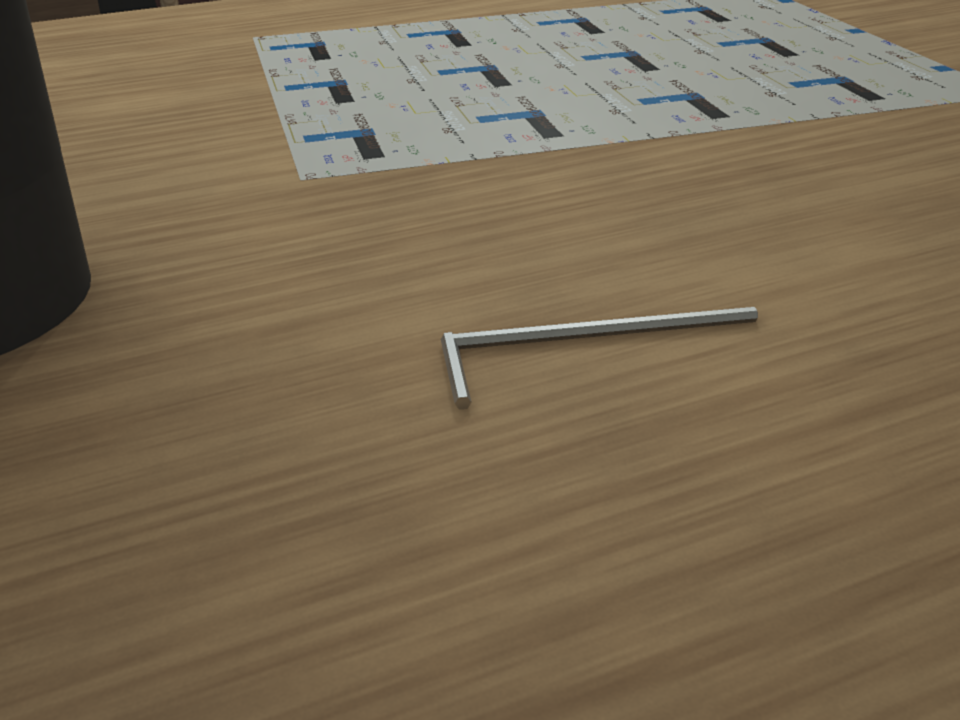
Q: I want to know how far the spot at column 491, row 351 is from the camera.
A: approx. 27.5 cm
Q: Hey, which is nearer the camera, the spot at column 805, row 36 or the hex key at column 574, row 332?
A: the hex key at column 574, row 332
Q: Find the distance between the hex key at column 574, row 332 and the spot at column 11, row 107.
A: approx. 15.2 cm
